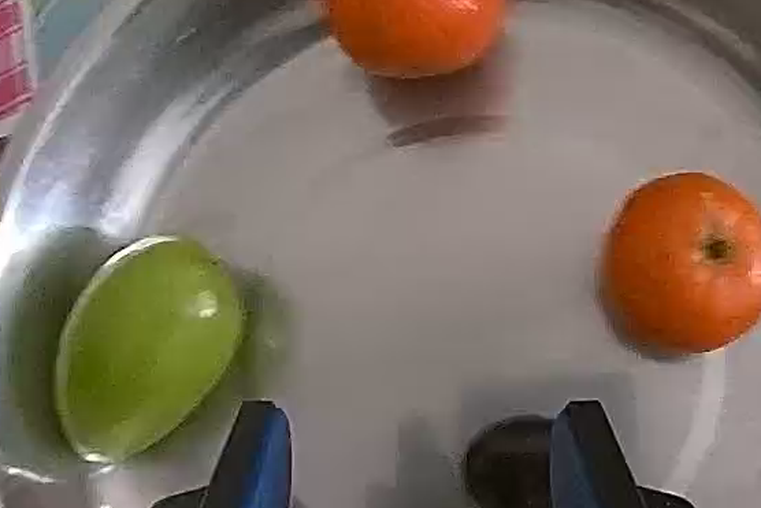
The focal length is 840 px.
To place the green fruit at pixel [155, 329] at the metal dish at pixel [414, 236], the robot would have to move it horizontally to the right in the image.
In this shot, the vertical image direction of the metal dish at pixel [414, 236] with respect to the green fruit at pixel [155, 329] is up.
